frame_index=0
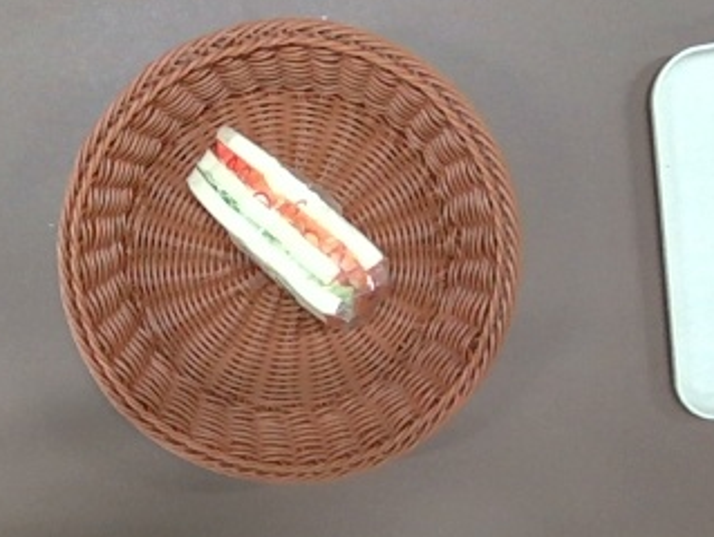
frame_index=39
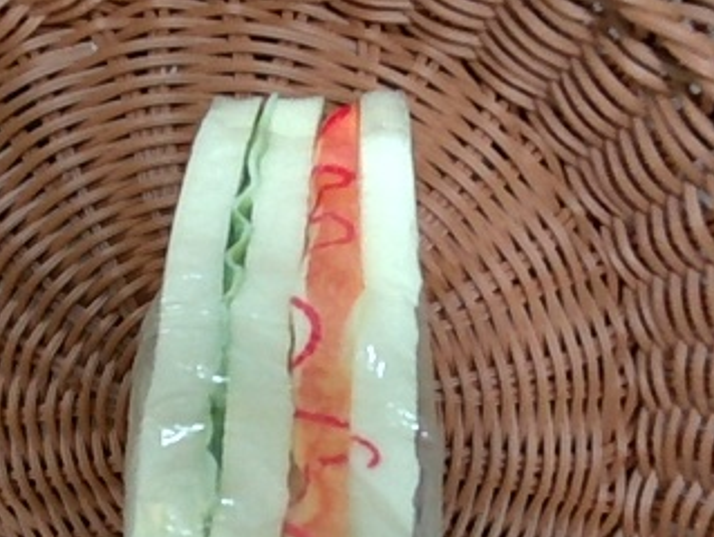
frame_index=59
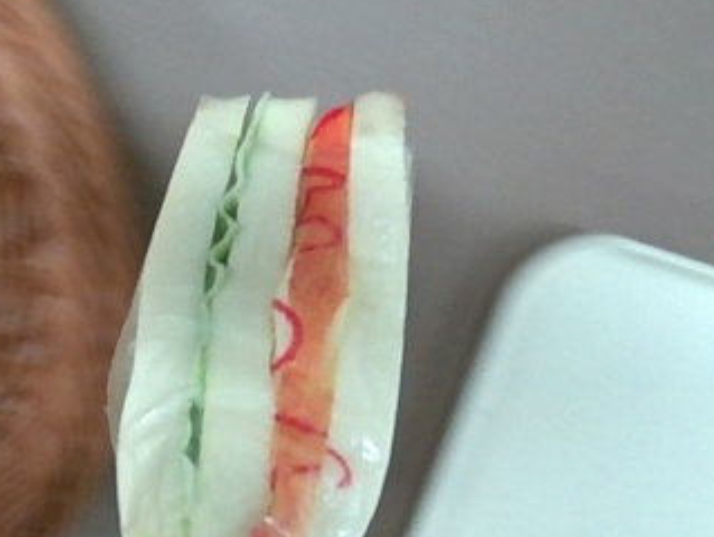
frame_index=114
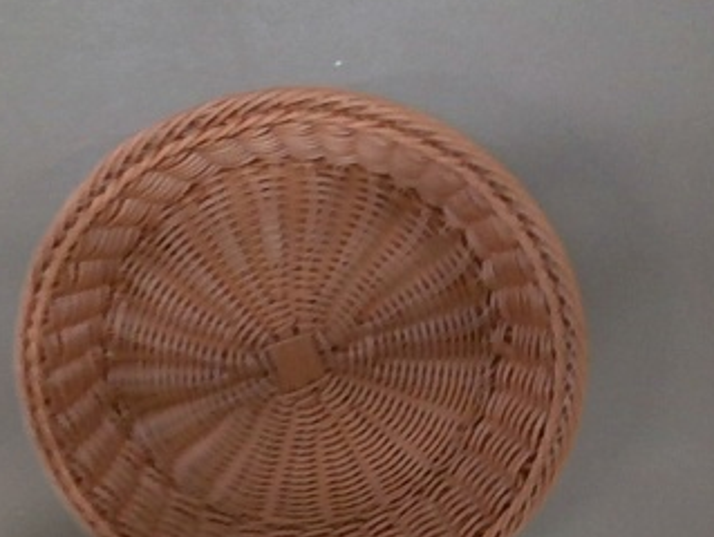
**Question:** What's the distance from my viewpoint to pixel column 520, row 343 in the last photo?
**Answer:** That's 0.469 m.

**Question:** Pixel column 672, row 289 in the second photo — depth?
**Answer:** The depth is 0.219 m.

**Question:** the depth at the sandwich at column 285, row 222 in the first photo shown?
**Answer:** Maybe 0.508 m.

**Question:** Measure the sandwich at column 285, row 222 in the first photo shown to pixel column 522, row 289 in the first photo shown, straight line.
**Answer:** Close to 0.204 m.

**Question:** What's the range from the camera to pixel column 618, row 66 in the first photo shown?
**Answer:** About 0.619 m.

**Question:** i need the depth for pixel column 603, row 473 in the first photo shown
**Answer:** It's about 0.652 m away.

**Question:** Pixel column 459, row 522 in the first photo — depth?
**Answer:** Approximately 0.644 m.

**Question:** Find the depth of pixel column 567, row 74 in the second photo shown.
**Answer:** Approximately 0.206 m.

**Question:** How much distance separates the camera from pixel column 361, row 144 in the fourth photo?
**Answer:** 0.436 m.

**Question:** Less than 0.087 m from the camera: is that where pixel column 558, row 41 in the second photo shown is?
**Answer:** no

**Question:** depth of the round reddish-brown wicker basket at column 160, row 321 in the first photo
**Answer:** About 0.588 m.

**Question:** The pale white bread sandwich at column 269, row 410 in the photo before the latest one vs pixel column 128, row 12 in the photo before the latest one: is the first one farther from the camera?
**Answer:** no

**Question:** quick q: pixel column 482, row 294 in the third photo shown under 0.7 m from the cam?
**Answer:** yes

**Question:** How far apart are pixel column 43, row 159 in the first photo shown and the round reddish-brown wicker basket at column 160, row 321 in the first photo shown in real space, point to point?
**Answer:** Around 0.132 m.

